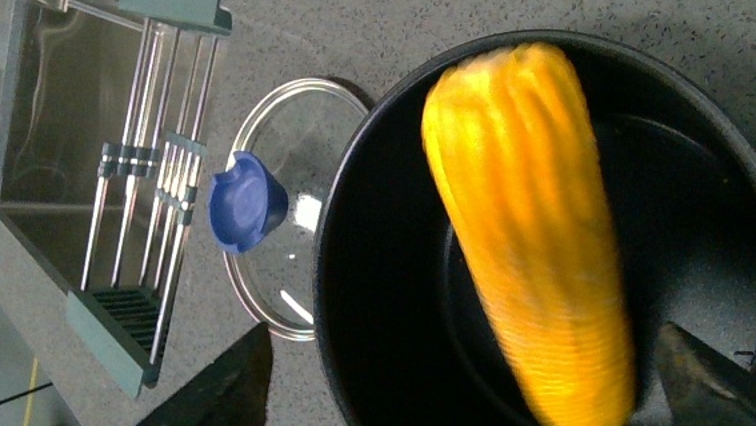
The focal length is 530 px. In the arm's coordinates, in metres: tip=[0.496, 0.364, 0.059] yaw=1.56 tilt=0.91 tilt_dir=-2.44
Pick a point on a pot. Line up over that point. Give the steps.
Pot: at (423, 383)
Where the gripper would land: (621, 314)
Error right in the picture ≈ -0.090 m
Error up in the picture ≈ -0.035 m
Picture right, in the arm's axes = (cos(yaw), sin(yaw)) = (cos(1.56), sin(1.56)) = (0.011, 1.000)
Picture up, in the arm's axes = (-sin(yaw), cos(yaw)) = (-1.000, 0.011)
Move = error right × picture right + error up × picture up = -0.090 × (0.011, 1.000) + (-0.035) × (-1.000, 0.011) = (0.034, -0.090) m
New position = tip + move = (0.496, 0.364) + (0.034, -0.090) = (0.530, 0.274) m
Distance to move = √(0.034² + (-0.090)²) = 0.096 m
Lined up before moving (within 0.02 m)? 0.096 ≥ 0.02, so no
